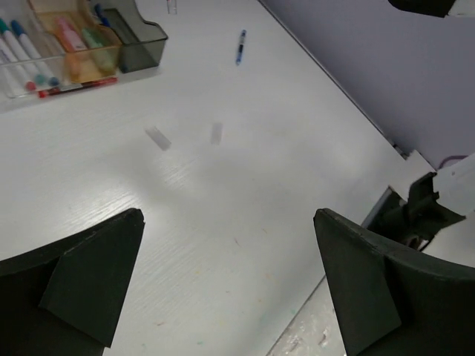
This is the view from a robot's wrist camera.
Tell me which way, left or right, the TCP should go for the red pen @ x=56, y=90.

Left

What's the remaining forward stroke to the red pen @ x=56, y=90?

28.8 cm

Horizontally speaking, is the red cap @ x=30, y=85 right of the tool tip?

No

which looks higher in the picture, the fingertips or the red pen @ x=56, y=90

The red pen @ x=56, y=90

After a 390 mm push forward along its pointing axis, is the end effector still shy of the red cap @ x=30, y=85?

No

